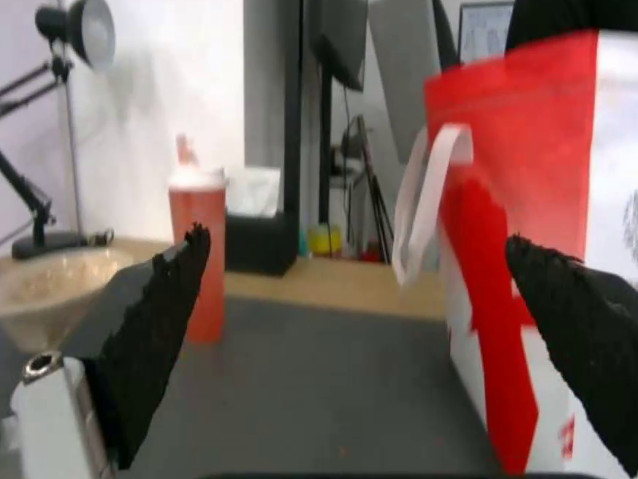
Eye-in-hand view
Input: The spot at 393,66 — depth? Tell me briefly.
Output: I'd say 6.2 ft.
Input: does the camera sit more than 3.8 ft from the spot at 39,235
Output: nope
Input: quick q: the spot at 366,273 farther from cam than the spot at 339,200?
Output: nope
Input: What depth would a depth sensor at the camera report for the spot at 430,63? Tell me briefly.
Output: The depth is 5.4 ft.
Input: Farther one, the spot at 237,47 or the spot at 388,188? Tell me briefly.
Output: The spot at 388,188 sits farther back.
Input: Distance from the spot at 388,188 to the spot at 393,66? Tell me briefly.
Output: Close to 3.6 ft.
